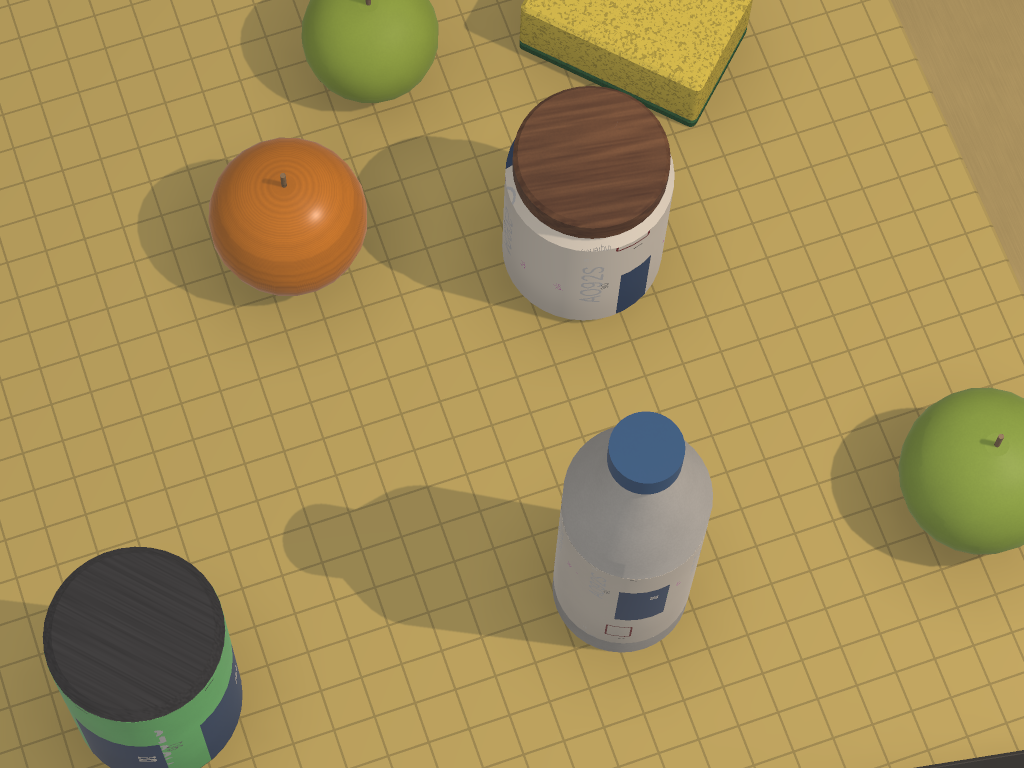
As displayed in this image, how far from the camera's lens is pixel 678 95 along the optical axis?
1.314 m

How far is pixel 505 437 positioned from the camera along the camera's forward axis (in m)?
1.278

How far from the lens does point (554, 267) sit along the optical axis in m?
1.245

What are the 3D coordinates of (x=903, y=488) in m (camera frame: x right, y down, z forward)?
(0.174, 0.047, 1.237)

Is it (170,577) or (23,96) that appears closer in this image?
(170,577)

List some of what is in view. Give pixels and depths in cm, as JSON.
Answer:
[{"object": "bottle", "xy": [630, 533], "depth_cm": 111.1}, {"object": "can", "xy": [144, 660], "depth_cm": 112.2}]

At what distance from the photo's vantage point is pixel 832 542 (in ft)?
4.143

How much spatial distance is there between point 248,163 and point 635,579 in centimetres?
27.4

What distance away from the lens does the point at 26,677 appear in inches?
48.50

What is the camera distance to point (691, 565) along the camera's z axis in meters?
1.162

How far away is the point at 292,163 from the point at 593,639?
0.253m

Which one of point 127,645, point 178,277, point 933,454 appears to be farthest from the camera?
point 178,277

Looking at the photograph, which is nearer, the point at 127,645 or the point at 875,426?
the point at 127,645

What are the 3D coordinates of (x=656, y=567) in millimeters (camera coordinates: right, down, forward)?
(59, 75, 1128)

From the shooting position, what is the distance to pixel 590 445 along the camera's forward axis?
1.133 metres

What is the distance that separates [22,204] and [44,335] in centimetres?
6.9

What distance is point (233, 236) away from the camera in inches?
49.33

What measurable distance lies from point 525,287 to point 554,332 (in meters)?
0.027
